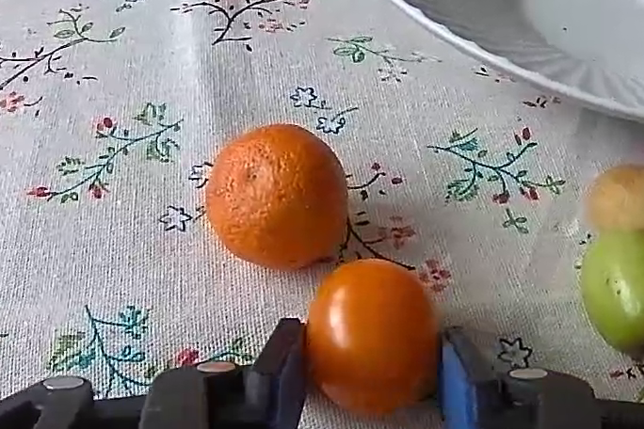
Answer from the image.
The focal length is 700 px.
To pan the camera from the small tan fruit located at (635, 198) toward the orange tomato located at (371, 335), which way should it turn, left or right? left
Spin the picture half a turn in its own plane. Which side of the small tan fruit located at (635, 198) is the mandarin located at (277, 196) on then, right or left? right
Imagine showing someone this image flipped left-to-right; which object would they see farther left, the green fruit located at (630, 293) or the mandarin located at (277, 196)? the green fruit
